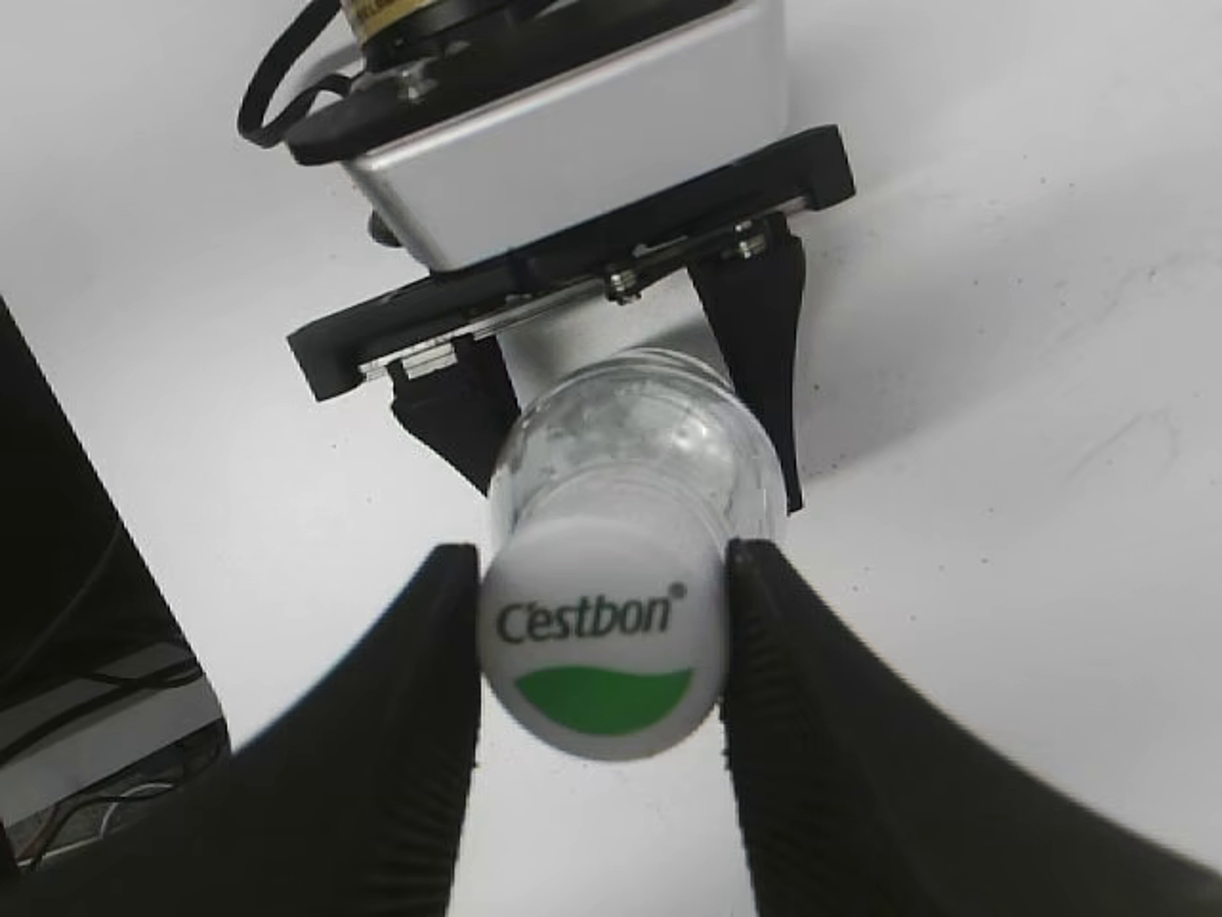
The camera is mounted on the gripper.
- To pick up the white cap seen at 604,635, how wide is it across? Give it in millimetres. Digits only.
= 29
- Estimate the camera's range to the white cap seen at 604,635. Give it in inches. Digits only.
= 4.2
